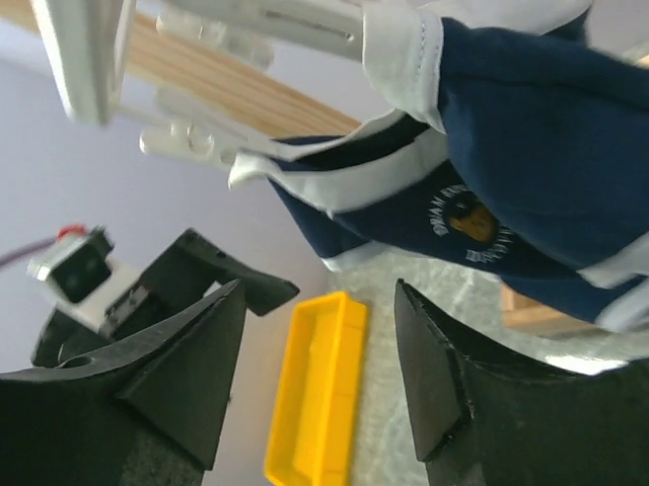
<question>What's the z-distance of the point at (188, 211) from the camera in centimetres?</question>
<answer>89.0cm</answer>
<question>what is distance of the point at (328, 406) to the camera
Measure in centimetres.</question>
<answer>70.1cm</answer>
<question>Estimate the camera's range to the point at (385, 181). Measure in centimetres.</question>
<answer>15.2cm</answer>
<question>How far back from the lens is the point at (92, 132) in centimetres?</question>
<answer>82.6cm</answer>
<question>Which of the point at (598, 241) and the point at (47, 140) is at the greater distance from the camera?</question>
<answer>the point at (47, 140)</answer>
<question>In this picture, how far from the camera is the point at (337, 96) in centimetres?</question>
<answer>68.0cm</answer>
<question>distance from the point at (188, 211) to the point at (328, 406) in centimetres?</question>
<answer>51.4cm</answer>
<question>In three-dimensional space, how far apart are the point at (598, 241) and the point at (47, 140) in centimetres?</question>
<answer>95.2cm</answer>
